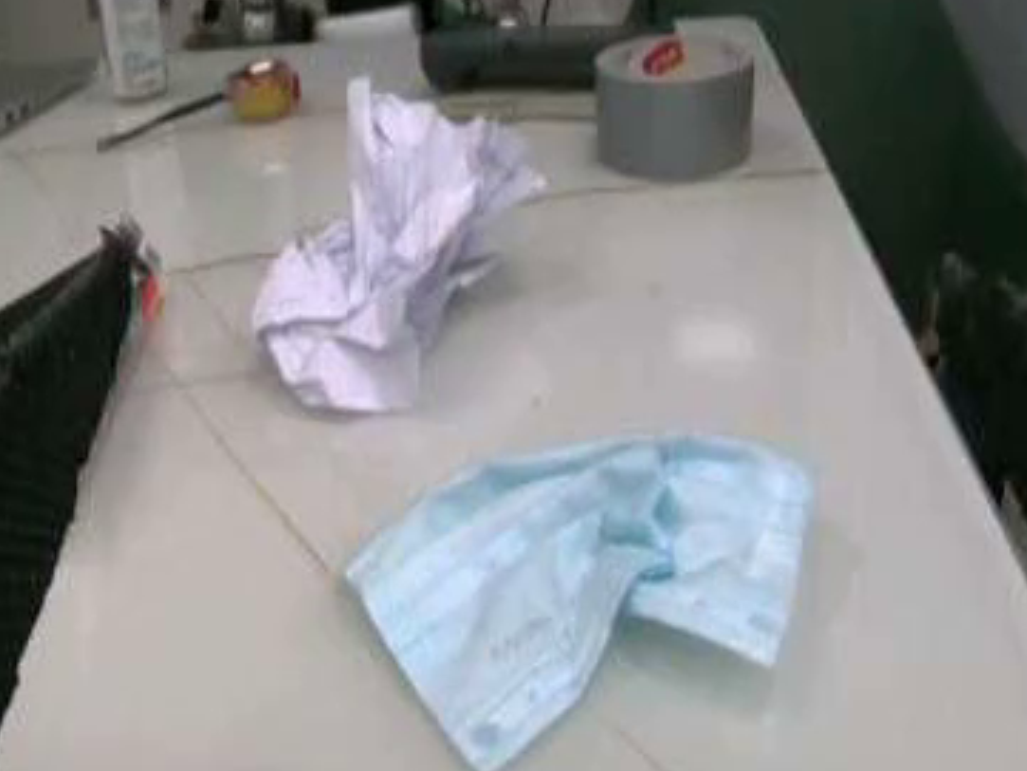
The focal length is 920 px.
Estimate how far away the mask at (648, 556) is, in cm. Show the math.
Actual span ≈ 14.0 cm
Edges: (391, 659), (809, 493)
Span in the image = sqrt((809 - 391)^2 + (659 - 493)^2) = 450 px
Depth = focal length * actual span / span in the image = 920 * 14.0 / 450 = 28.6 cm
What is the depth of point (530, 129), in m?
0.688
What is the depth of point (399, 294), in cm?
40.0
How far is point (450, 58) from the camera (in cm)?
77.1
